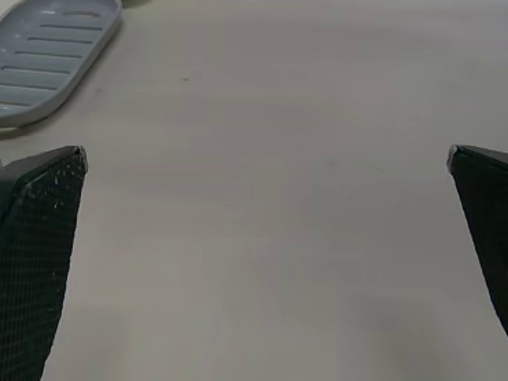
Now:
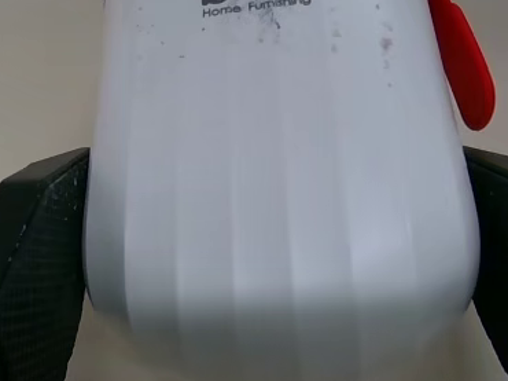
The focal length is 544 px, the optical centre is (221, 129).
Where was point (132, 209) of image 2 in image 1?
out of view
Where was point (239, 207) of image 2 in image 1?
out of view
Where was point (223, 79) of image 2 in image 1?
out of view
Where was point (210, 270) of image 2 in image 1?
out of view
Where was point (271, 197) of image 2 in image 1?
out of view
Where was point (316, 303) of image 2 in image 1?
out of view
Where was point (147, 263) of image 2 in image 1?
out of view
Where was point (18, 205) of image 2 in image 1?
on the gripper
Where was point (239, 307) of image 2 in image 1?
out of view
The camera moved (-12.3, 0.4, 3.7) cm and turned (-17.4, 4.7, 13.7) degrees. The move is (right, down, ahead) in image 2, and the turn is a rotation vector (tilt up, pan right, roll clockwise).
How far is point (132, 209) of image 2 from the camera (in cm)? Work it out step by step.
Match in image 1: out of view, so can't triangulate
Depth ≈ 7.7 cm
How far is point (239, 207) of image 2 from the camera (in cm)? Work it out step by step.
Match in image 1: out of view, so can't triangulate
Depth ≈ 7.4 cm
